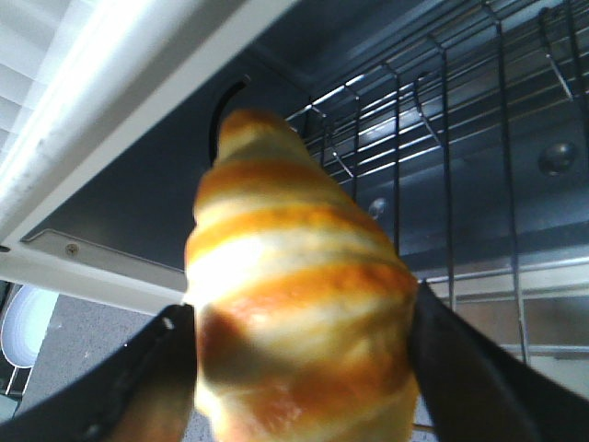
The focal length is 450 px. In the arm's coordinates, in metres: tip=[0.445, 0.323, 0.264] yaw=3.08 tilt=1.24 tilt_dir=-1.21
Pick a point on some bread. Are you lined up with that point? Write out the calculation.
Bread: pixel (301, 292)
Where the gripper would land, going straight down: (303, 334)
Error right in the picture: about 0.013 m
Error up in the picture: about 0.003 m
Picture right, in the arm's axes = (cos(yaw), sin(yaw)) = (cos(3.08), sin(3.08)) = (-0.998, 0.062)
Picture up, in the arm's axes = (-sin(yaw), cos(yaw)) = (-0.062, -0.998)
Move = error right * picture right + error up * picture up = 0.013 * (-0.998, 0.062) + 0.003 * (-0.062, -0.998) = (-0.013, -0.002) m
Goal = tip + move = (0.445, 0.323) + (-0.013, -0.002) = (0.432, 0.321) m
Length of the move = sqrt((-0.013)^2 + (-0.002)^2) = 0.013 m
Lined up (within 0.02 m)? 0.013 < 0.02, so yes
